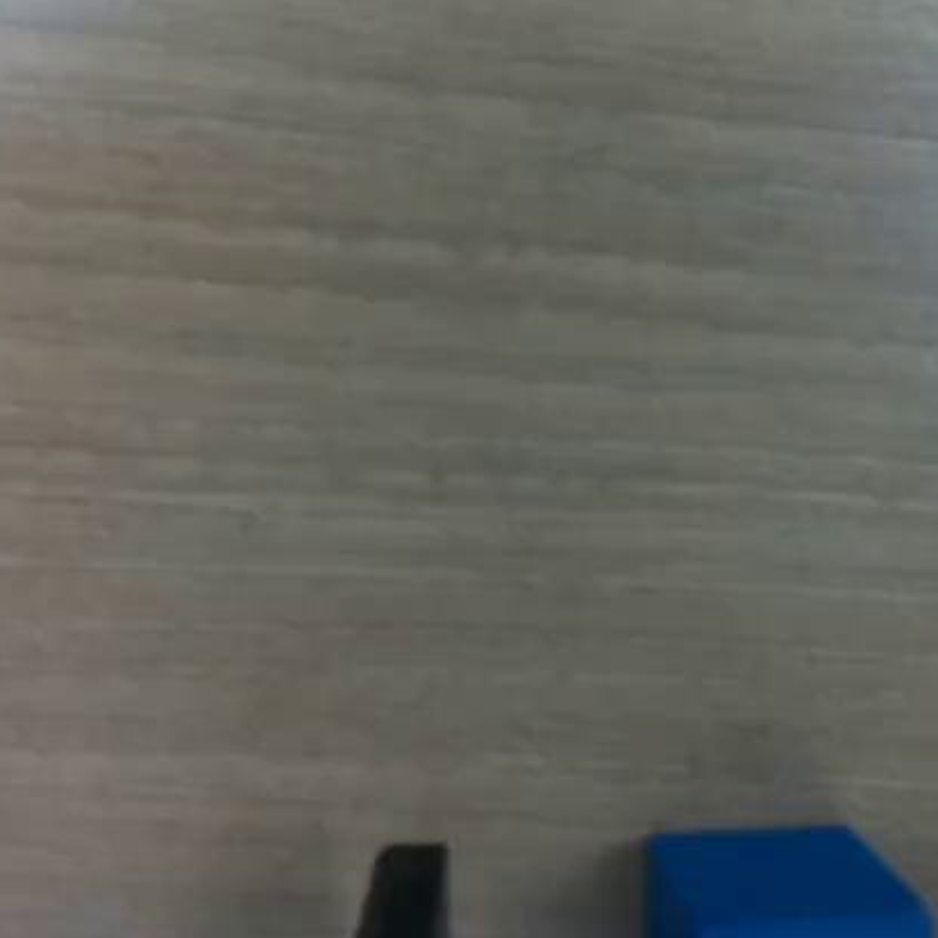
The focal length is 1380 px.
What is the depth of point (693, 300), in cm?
16.3
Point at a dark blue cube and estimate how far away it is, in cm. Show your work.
Location: (761, 884)
Opposite edges: (648, 884), (907, 884)
Size in the image = 907 - 648 = 259 px
True size ≈ 2.9 cm
Depth = focal length × true size / size in the image = 1380 × 2.9 / 259 = 15.5 cm
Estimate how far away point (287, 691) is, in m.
0.16
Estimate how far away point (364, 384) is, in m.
0.16
